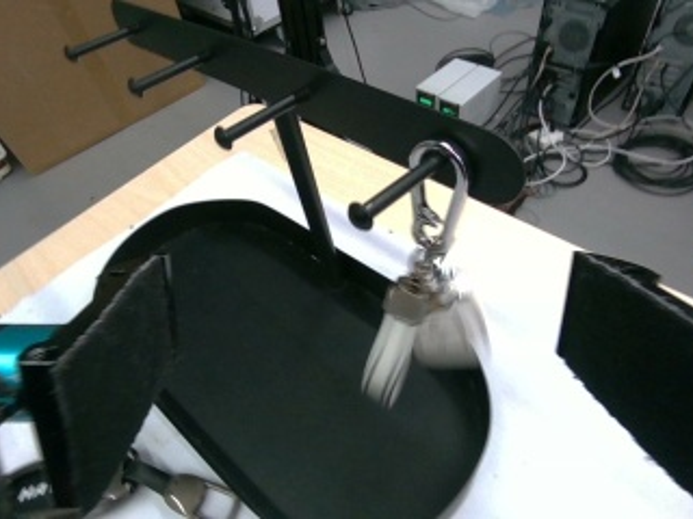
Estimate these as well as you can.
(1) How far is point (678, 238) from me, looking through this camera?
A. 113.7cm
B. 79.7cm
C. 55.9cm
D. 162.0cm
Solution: A
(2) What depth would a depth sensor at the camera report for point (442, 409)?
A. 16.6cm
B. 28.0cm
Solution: B
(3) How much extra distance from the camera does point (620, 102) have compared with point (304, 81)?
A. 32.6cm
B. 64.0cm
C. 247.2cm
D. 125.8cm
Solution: D
